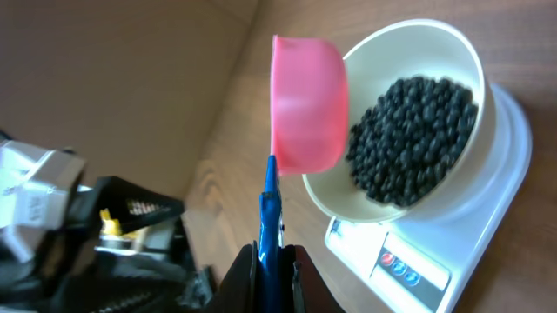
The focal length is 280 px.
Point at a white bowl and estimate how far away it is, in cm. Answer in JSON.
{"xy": [419, 47], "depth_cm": 23.3}
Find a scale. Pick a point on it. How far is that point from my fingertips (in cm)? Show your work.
Where the fingertips would meet: pixel (274, 259), depth ~ 9.5 cm
Scale: pixel (412, 256), depth ~ 24.9 cm
Ahead = object depth - fingertip depth = 24.9 - 9.5 = 15.4 cm
Right of the fingertips ~ 12.2 cm
Down from the fingertips ~ 5.4 cm
Total distance = sqrt(ahead**2 + right**2 + down**2) = sqrt(15.4**2 + 12.2**2 + 5.4**2) = 20.4 cm
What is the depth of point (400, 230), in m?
0.265
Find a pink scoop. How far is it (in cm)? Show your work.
Pixel: (308, 73)
Edge pixels: (271, 105), (348, 105)
Size in pixels = 348 - 271 = 77 px
Real size ~ 3.4 cm
Distance from the camera = focal length * real size / size in pixels = 280 * 3.4 / 77 = 12.4 cm
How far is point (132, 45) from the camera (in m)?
0.785
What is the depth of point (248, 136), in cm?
67.4
